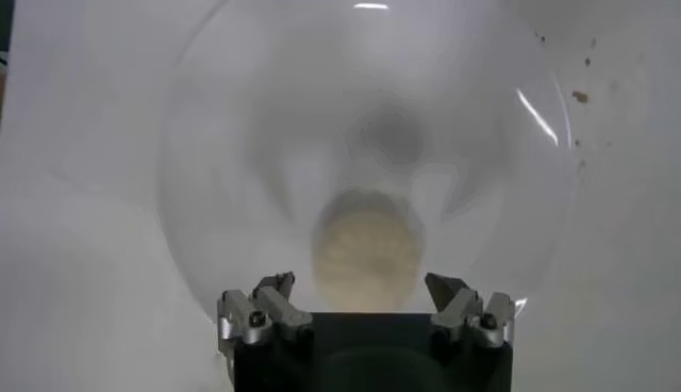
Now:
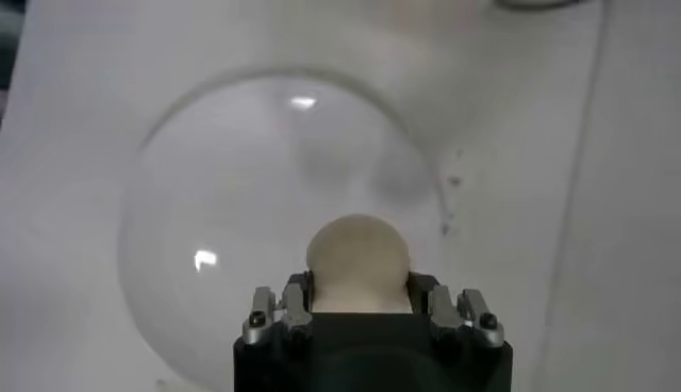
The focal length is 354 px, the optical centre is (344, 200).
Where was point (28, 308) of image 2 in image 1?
[74, 281]
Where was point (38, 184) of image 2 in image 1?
[80, 146]
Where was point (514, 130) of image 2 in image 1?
[613, 75]
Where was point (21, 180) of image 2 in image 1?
[62, 142]
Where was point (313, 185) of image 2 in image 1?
[379, 143]
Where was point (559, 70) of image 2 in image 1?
out of view
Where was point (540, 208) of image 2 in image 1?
[643, 167]
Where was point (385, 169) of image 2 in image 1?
[462, 124]
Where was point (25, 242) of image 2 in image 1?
[68, 210]
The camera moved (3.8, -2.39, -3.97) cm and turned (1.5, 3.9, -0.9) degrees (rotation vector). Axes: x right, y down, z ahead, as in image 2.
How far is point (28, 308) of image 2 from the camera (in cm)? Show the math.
Match in image 1: (74, 281)
Lens distortion: small
Corrected for the turn = (74, 281) rotated by (-1.5, -3.9, 0.9) degrees = (30, 291)
Shift in y = 291 − 308 = -17 px
Pixels from centre = 291 − 200 = 91 px
Depth = (focal length × move down − pixels from centre × move ahead) / shift = (354 × (-2.39) − 91 × (-3.97)) / (-17) = (-846.06 − (-361.27)) / (-17) = -484.79 / (-17) = 28.5 cm
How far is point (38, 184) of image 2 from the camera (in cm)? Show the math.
Match in image 1: (80, 146)
Lens distortion: small
Corrected for the turn = (80, 146) rotated by (-1.5, -3.9, 0.9) degrees = (42, 148)
Shift in y = 148 − 184 = -36 px
Pixels from centre = 148 − 200 = -52 px
Depth = (focal length × move down − pixels from centre × move ahead) / shift = (354 × (-2.39) − (-52) × (-3.97)) / (-36) = (-846.06 − 206.44) / (-36) = -1052.5 / (-36) = 29.2 cm
